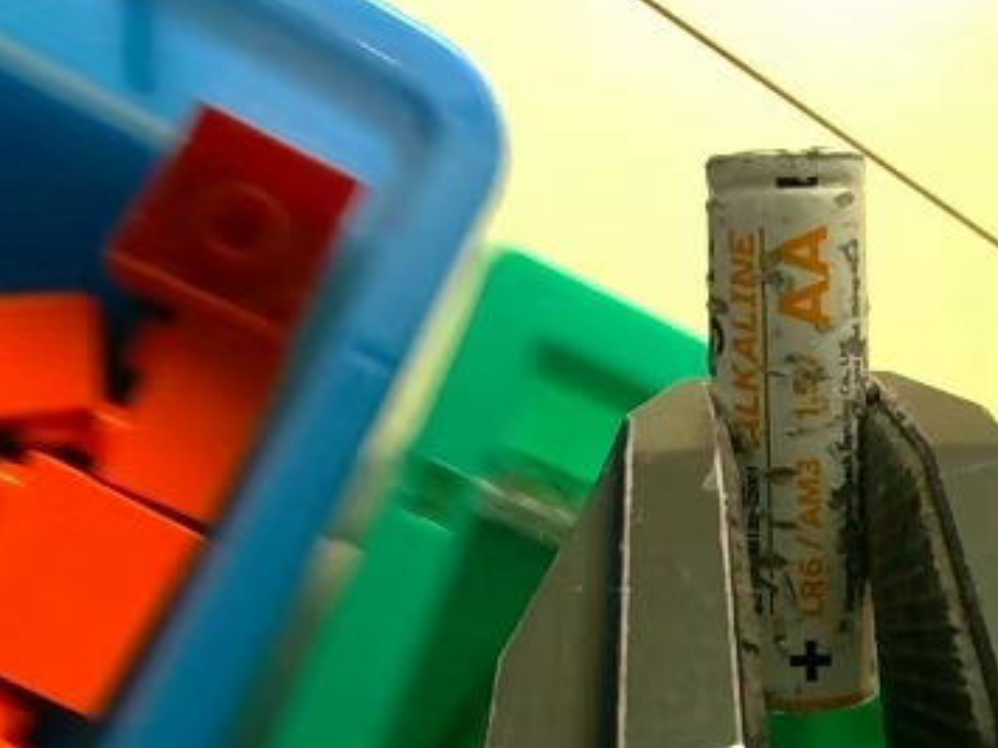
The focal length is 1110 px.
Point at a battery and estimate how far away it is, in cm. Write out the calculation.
Position in the image: (785, 209)
Edge pixels: (783, 152), (798, 708)
Size in the image = sqrt((798 - 783)^2 + (708 - 152)^2) = 556 px
True size: about 4.6 cm
Distance from the camera = focal length * true size / size in the image = 1110 * 4.6 / 556 = 9.2 cm
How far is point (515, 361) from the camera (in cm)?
14.4
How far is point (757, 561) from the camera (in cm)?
9.2
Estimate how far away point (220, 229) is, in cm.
17.5
